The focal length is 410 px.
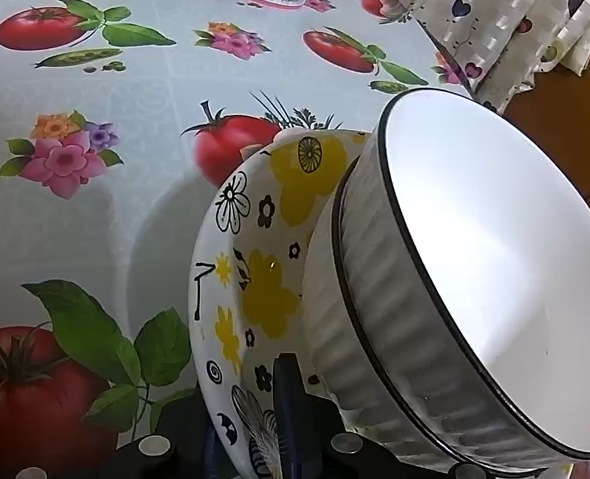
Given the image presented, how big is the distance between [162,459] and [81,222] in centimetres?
11.5

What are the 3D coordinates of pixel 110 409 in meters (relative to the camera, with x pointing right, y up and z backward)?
(-0.060, -0.056, -0.116)

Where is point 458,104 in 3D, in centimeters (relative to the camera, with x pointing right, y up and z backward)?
(5.5, 4.5, -12.1)

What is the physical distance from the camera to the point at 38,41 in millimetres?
203

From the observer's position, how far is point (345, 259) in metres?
0.10

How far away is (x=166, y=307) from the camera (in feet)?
0.47

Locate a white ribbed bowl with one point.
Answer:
[504,275]

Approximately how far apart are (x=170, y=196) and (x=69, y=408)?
10.1 centimetres

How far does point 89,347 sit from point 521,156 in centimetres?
17.3

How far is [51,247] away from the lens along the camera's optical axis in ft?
0.45

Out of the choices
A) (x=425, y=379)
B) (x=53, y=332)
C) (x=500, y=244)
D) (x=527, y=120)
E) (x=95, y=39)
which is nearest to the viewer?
(x=425, y=379)

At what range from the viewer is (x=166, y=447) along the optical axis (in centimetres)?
7.0

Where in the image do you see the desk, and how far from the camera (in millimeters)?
(128, 87), 205 millimeters

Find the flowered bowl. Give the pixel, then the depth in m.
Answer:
(247, 275), 0.123 m

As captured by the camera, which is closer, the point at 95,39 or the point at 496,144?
the point at 496,144

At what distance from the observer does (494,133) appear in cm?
13.0

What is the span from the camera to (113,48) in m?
0.22

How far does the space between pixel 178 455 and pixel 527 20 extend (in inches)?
38.74

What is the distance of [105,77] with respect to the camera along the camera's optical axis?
0.20m

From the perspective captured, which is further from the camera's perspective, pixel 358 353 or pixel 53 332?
pixel 53 332
